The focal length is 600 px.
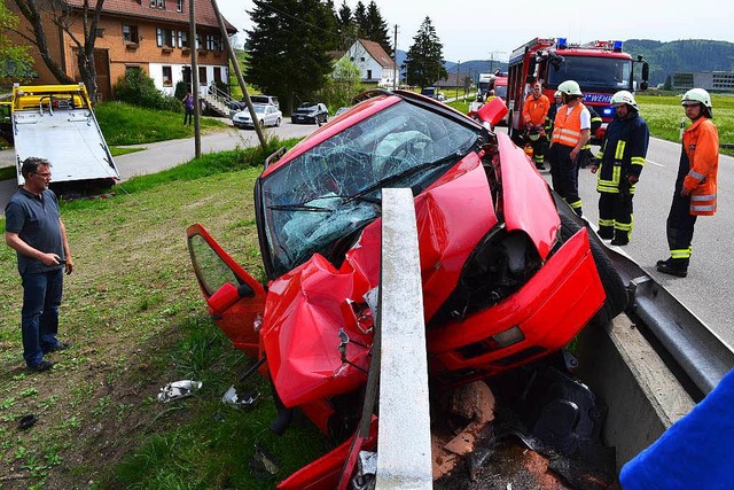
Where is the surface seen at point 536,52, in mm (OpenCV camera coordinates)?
(3829, -4361, 13539)

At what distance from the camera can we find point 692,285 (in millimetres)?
5379

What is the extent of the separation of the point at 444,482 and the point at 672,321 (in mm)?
1563

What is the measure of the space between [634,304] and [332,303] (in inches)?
73.9

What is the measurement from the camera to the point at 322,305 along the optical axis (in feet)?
8.92

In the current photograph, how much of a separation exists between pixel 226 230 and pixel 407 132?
515 cm

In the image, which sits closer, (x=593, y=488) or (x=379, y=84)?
(x=593, y=488)

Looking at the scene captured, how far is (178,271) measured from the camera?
7.08 meters

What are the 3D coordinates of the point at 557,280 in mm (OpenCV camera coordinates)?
(850, 158, 2664)

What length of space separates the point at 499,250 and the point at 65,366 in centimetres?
396

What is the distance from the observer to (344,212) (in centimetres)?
349

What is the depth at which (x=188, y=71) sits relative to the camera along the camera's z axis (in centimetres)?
4475

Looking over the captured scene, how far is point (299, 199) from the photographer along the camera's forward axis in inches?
146

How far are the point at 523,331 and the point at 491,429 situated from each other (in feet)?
1.74

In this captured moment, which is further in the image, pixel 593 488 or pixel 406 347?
pixel 593 488

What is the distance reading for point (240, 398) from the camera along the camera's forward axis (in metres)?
3.87

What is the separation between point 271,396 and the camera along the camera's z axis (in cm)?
384

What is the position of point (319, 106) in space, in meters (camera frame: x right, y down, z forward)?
(-2.99, -8.73, 37.62)

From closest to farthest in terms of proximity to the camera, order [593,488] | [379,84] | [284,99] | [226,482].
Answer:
1. [593,488]
2. [226,482]
3. [284,99]
4. [379,84]

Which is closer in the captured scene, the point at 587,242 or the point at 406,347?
the point at 406,347

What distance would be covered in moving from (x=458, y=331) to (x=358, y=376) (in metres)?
0.56

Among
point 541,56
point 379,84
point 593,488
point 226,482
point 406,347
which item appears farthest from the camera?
point 379,84

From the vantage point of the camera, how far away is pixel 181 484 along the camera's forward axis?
3.15 metres
